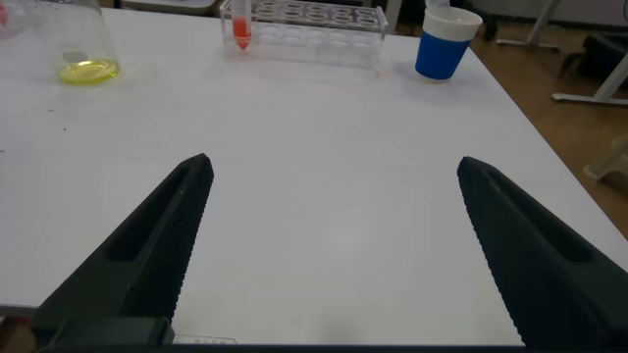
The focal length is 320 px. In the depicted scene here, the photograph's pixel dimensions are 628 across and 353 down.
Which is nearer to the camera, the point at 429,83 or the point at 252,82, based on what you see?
the point at 252,82

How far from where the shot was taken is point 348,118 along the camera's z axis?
15.83 inches

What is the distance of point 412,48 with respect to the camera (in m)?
0.58

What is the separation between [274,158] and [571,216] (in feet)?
1.00

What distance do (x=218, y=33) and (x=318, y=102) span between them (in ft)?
0.87

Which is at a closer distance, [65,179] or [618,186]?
[65,179]

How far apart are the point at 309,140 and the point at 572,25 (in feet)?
13.91

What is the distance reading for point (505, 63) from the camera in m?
2.43

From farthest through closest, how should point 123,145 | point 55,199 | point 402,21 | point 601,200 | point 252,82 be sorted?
point 402,21 → point 601,200 → point 252,82 → point 123,145 → point 55,199

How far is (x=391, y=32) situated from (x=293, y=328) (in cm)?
179.5

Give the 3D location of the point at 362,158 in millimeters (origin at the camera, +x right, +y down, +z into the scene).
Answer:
(56, -24, 348)

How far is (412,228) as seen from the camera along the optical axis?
0.28 metres

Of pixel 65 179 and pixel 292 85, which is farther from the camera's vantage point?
pixel 292 85

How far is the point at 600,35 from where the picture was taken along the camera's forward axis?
2.25 meters

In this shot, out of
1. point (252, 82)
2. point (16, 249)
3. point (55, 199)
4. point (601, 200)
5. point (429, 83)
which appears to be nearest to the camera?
point (16, 249)

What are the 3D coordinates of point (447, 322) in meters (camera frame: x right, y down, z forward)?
(0.098, 0.103, 0.228)

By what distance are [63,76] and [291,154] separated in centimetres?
31.3

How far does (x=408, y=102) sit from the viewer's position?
44.2cm

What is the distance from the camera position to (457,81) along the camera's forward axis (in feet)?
1.63

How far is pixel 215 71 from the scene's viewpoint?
0.46 metres

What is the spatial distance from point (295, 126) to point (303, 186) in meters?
0.10

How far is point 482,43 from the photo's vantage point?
2691mm

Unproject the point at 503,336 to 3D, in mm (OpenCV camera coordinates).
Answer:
(136, 111, 223)
